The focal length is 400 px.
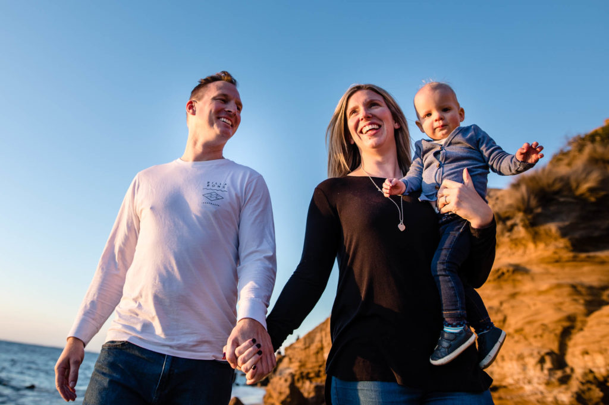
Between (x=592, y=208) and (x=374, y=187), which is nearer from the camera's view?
(x=374, y=187)

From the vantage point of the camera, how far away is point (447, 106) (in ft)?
9.36

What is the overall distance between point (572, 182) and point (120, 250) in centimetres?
978

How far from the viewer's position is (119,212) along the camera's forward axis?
2.74m

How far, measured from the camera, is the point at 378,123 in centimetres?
282

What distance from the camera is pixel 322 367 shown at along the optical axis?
48.8 ft

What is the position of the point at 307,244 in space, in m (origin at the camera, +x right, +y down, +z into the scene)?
(0.02, 0.25, 2.42)

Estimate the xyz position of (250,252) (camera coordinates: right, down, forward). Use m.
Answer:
(-0.31, 0.28, 2.29)

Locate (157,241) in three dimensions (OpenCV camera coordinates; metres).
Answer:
(-0.85, 0.23, 2.33)

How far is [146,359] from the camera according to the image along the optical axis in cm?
203

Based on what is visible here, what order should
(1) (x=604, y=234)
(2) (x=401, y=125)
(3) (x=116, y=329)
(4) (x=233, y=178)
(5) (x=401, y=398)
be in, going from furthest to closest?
(1) (x=604, y=234), (2) (x=401, y=125), (4) (x=233, y=178), (3) (x=116, y=329), (5) (x=401, y=398)

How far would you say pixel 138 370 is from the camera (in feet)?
6.61

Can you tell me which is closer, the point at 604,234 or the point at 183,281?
the point at 183,281

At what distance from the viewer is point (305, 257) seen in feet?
7.80

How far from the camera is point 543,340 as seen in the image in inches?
283

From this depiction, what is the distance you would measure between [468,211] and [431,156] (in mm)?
674

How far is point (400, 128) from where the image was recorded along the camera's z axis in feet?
10.2

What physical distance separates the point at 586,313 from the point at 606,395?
133cm

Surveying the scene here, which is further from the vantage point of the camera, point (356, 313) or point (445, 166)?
point (445, 166)

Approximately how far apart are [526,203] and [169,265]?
29.8 ft

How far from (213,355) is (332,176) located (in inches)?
61.8

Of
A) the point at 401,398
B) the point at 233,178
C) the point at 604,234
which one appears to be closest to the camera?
the point at 401,398

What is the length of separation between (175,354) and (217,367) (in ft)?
0.75
